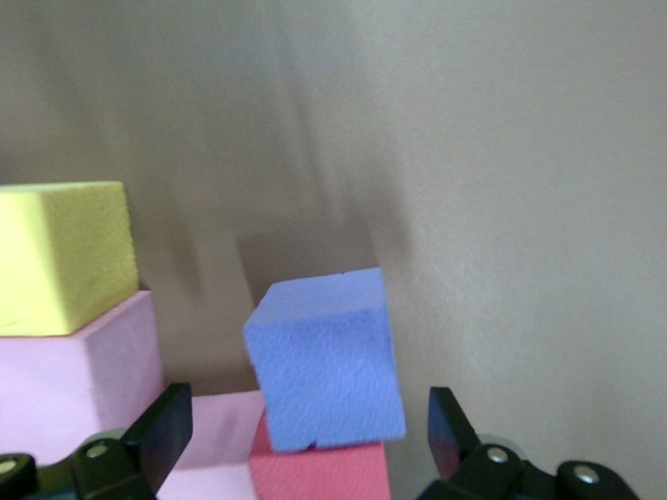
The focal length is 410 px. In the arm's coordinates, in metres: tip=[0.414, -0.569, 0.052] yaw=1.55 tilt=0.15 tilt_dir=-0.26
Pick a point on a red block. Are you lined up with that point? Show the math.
Red block: pixel (323, 474)
Spot straight below the gripper: (311, 406)
Error right in the image ≈ 0.005 m
Error up in the image ≈ -0.022 m
Image right, in the arm's axes = (cos(yaw), sin(yaw)) = (cos(1.55), sin(1.55)) = (0.021, 1.000)
Image up, in the arm's axes = (-sin(yaw), cos(yaw)) = (-1.000, 0.021)
Move = error right · image right + error up · image up = 0.005 · (0.021, 1.000) + (-0.022) · (-1.000, 0.021) = (0.022, 0.005) m
Goal = tip + move = (0.414, -0.569) + (0.022, 0.005) = (0.436, -0.564) m
Distance to move = √(0.022² + 0.005²) = 0.023 m
Lined up (within 0.02 m)? 0.023 ≥ 0.02, so no
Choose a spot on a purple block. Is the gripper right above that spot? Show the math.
Purple block: pixel (325, 360)
Spot straight below the gripper: (311, 406)
Error right in the image ≈ 0.007 m
Error up in the image ≈ 0.028 m
Image right, in the arm's axes = (cos(yaw), sin(yaw)) = (cos(1.55), sin(1.55)) = (0.021, 1.000)
Image up, in the arm's axes = (-sin(yaw), cos(yaw)) = (-1.000, 0.021)
Move = error right · image right + error up · image up = 0.007 · (0.021, 1.000) + 0.028 · (-1.000, 0.021) = (-0.028, 0.008) m
Goal = tip + move = (0.414, -0.569) + (-0.028, 0.008) = (0.386, -0.561) m
Distance to move = √((-0.028)² + 0.008²) = 0.029 m
Lined up (within 0.02 m)? 0.029 ≥ 0.02, so no
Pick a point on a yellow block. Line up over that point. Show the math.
Yellow block: pixel (62, 256)
Spot straight below the gripper: (311, 406)
Error right in the image ≈ -0.099 m
Error up in the image ≈ 0.063 m
Image right, in the arm's axes = (cos(yaw), sin(yaw)) = (cos(1.55), sin(1.55)) = (0.021, 1.000)
Image up, in the arm's axes = (-sin(yaw), cos(yaw)) = (-1.000, 0.021)
Move = error right · image right + error up · image up = -0.099 · (0.021, 1.000) + 0.063 · (-1.000, 0.021) = (-0.065, -0.098) m
Goal = tip + move = (0.414, -0.569) + (-0.065, -0.098) = (0.349, -0.667) m
Distance to move = √((-0.065)² + (-0.098)²) = 0.118 m
Lined up already (within 0.02 m)? 0.118 ≥ 0.02, so no
